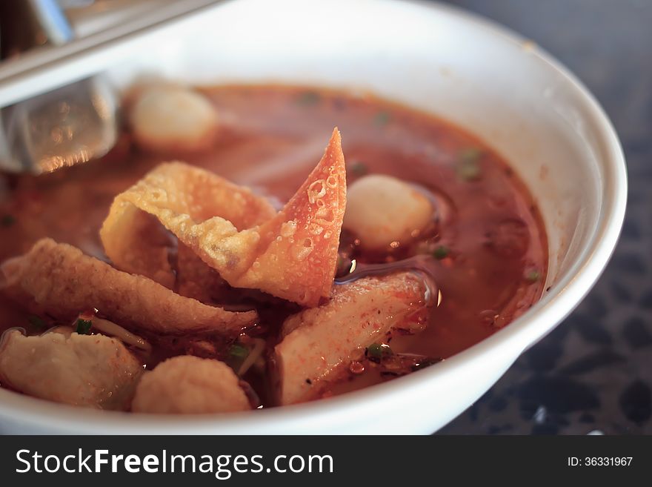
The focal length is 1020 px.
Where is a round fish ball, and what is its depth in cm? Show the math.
Position in the image: (190, 388)
Opposite edges: (135, 389), (241, 388)
Apparent size = sqrt((241 - 135)^2 + (389 - 388)^2) = 106 px
Real size: about 2.6 cm
Depth = focal length * real size / apparent size = 1020 * 2.6 / 106 = 25.0 cm
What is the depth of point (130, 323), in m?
0.288
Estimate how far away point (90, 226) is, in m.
0.345
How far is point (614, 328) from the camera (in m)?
0.329
